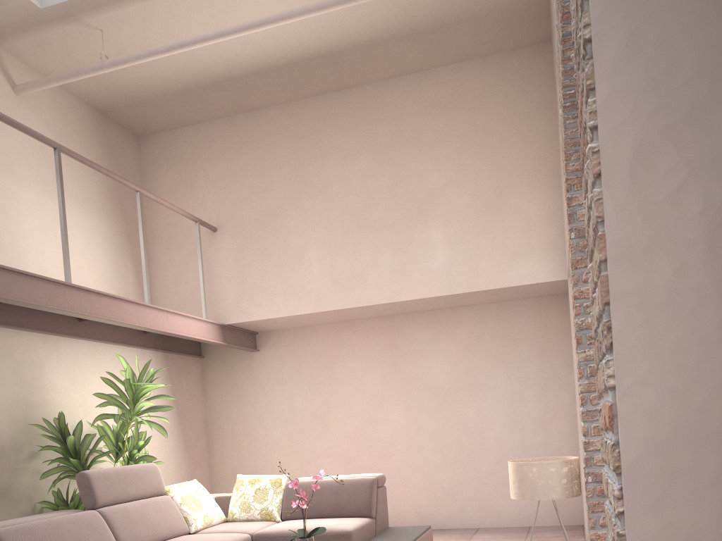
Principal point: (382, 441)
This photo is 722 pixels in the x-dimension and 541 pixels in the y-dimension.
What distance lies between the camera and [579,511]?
6.19 meters

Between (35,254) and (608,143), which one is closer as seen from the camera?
(608,143)

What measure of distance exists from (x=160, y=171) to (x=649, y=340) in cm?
659

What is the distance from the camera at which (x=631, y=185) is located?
1116mm

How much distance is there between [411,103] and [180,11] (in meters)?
2.06

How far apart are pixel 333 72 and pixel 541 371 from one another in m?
3.32

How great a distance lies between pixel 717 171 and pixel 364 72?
5.47 m

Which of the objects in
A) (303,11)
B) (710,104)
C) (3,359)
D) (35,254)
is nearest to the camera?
(710,104)

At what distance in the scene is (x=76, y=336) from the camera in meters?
5.35

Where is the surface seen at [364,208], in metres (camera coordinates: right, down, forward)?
(-0.17, -2.17, 5.95)

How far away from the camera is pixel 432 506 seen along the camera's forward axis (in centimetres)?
659

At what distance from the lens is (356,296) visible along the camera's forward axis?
6.01 metres

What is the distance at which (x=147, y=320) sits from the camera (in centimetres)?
521

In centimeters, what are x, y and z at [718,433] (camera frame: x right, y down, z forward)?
(57, -1, 109)

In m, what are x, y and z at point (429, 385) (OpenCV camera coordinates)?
(0.47, -0.57, 6.54)

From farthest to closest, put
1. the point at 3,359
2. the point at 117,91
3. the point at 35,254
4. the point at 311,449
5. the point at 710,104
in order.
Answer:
the point at 311,449
the point at 117,91
the point at 35,254
the point at 3,359
the point at 710,104

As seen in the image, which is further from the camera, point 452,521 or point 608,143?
point 452,521

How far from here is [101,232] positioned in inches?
234

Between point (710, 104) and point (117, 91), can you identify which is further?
point (117, 91)

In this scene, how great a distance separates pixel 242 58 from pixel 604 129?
5.24 m

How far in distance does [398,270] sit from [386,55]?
5.84 feet

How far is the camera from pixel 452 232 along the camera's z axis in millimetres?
5736

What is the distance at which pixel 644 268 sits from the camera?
1.12m
